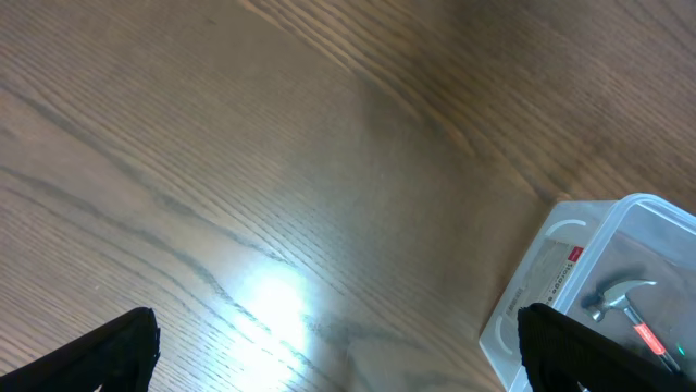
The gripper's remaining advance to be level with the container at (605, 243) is 135 mm.
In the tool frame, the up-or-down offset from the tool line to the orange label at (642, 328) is 188 mm down.
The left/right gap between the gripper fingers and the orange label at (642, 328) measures 280 mm to the right.
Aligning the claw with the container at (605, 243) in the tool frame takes 178 mm to the right and 64 mm down.
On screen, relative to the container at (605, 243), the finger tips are lower.
